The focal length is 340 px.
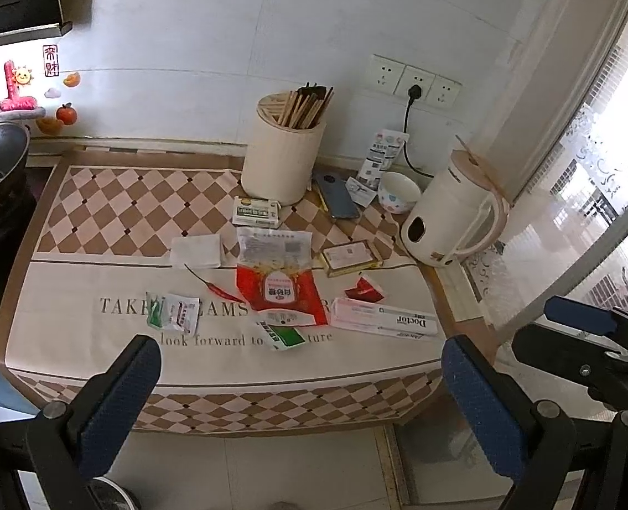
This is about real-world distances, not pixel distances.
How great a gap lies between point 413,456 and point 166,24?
5.061 feet

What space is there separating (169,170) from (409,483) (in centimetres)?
138.6

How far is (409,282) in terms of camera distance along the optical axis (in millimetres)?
702

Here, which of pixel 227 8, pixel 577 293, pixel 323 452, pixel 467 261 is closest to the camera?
pixel 227 8

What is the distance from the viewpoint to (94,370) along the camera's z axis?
0.416 meters

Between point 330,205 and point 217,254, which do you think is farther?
point 330,205

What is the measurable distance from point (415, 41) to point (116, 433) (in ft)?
2.667

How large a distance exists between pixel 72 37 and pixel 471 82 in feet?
3.139

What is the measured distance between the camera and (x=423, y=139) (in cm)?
85.2

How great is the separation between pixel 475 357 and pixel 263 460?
1.206 m

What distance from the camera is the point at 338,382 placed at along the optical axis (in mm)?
547

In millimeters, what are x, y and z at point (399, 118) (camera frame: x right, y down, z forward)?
(223, -346, 791)

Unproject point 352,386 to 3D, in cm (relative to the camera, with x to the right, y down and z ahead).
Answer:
(7.1, 23.6, 56.9)

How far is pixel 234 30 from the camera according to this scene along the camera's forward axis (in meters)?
0.554

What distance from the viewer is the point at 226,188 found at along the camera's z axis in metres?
0.738

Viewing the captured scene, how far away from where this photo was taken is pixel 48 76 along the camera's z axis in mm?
502

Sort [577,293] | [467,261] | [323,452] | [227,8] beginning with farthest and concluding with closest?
1. [323,452]
2. [467,261]
3. [577,293]
4. [227,8]

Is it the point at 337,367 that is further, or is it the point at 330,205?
the point at 330,205

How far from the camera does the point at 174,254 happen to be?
588 mm

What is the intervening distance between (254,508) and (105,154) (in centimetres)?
119.9

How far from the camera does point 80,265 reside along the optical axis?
1.672 feet

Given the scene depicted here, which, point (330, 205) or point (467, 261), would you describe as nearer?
point (330, 205)

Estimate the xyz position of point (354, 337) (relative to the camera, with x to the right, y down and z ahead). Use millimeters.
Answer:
(75, 149, 594)
